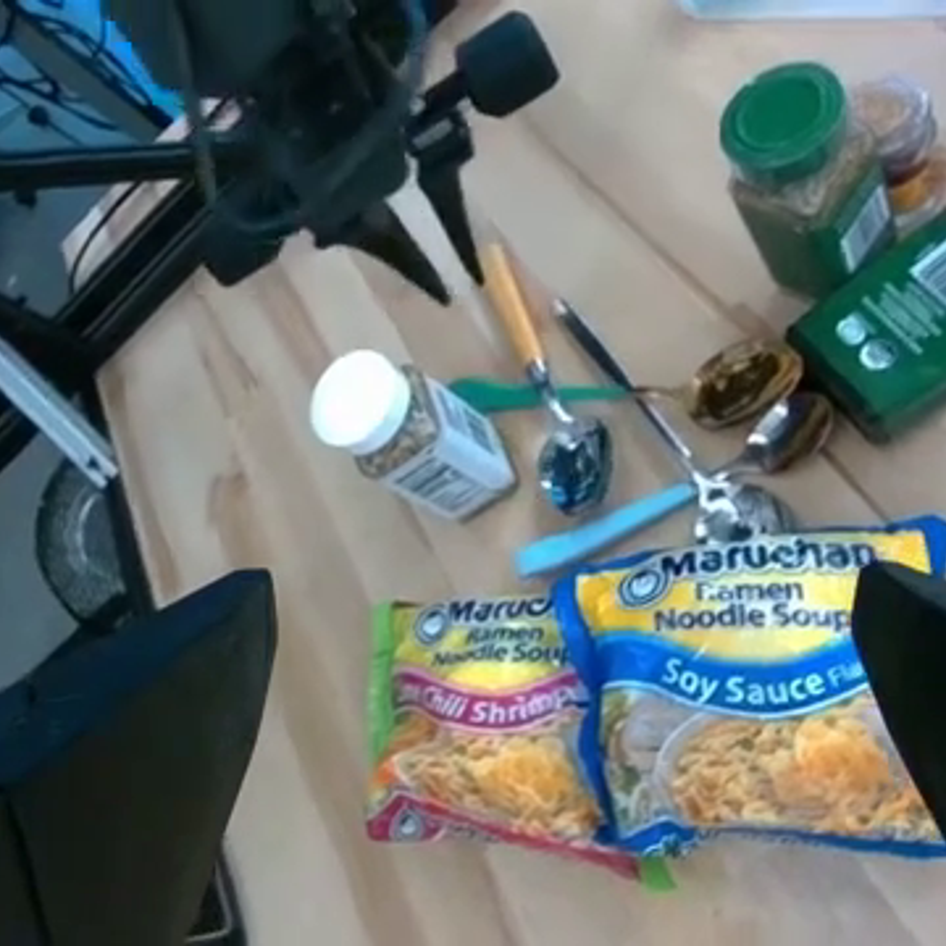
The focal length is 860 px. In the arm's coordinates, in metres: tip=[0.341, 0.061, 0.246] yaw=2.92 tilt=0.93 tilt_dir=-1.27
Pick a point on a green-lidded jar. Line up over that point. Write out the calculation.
Green-lidded jar: at (794, 158)
Going straight down, the gripper lands at: (936, 755)
Offset right in the image: about 0.006 m, after correcting for the viewing angle (in raw pixels, the point is left of the landing spot)
Offset up in the image: about 0.188 m
Image right, in the arm's axes = (cos(yaw), sin(yaw)) = (cos(2.92), sin(2.92)) = (-0.976, 0.220)
Image up, in the arm's axes = (-sin(yaw), cos(yaw)) = (-0.220, -0.976)
Move = offset right * image right + offset up * image up = 0.006 * (-0.976, 0.220) + 0.188 * (-0.220, -0.976) = (-0.047, -0.182) m
Target = tip + move = (0.341, 0.061) + (-0.047, -0.182) = (0.294, -0.121) m
Distance to move = sqrt((-0.047)^2 + (-0.182)^2) = 0.188 m
Already lined up (within 0.02 m)? 0.188 >= 0.02, so no
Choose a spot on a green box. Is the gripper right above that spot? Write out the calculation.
Green box: at (926, 300)
Going straight down, the gripper lands at: (936, 755)
Offset right in the image: about 0.031 m
Offset up in the image: about 0.163 m
Image right, in the arm's axes = (cos(yaw), sin(yaw)) = (cos(2.92), sin(2.92)) = (-0.976, 0.220)
Image up, in the arm's axes = (-sin(yaw), cos(yaw)) = (-0.220, -0.976)
Move = offset right * image right + offset up * image up = 0.031 * (-0.976, 0.220) + 0.163 * (-0.220, -0.976) = (-0.066, -0.152) m
Target = tip + move = (0.341, 0.061) + (-0.066, -0.152) = (0.275, -0.091) m
Distance to move = sqrt((-0.066)^2 + (-0.152)^2) = 0.166 m
Lined up (within 0.02 m)? 0.166 >= 0.02, so no
